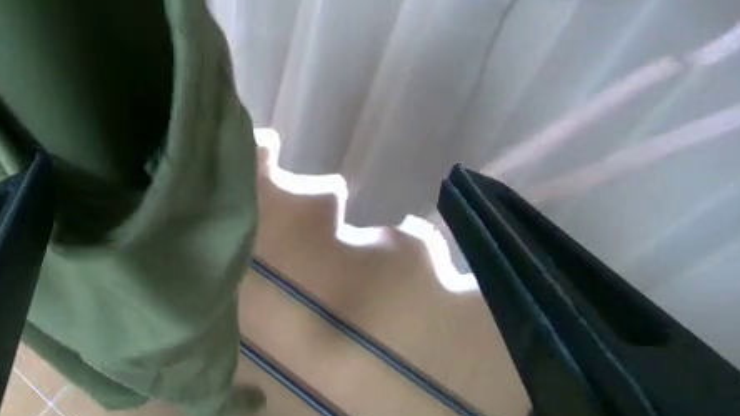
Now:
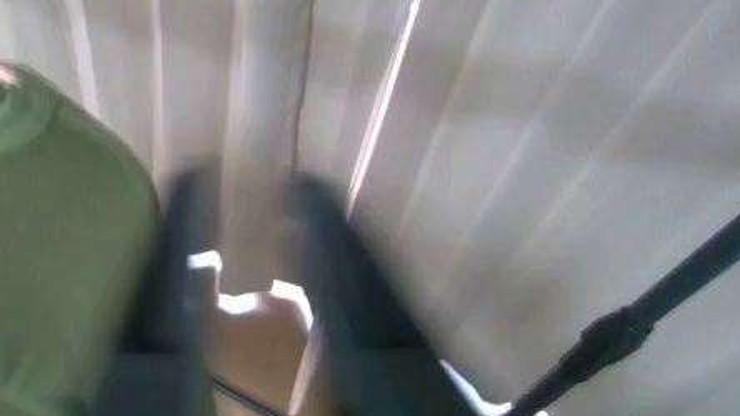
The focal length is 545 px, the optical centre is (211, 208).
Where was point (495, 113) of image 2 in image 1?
out of view
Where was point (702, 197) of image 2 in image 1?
out of view
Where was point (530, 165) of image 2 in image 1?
out of view
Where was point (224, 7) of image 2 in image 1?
out of view
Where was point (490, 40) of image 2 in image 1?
out of view
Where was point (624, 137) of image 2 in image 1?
out of view
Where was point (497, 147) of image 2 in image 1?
out of view
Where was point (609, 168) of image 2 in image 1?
out of view
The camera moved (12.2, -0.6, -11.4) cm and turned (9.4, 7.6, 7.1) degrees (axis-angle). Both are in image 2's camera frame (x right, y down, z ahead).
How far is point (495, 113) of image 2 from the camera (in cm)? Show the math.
Match in image 1: out of view, so can't triangulate
Estimated depth ≈ 70.0 cm
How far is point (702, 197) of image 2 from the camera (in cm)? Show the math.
Match in image 1: out of view, so can't triangulate
Estimated depth ≈ 67.4 cm
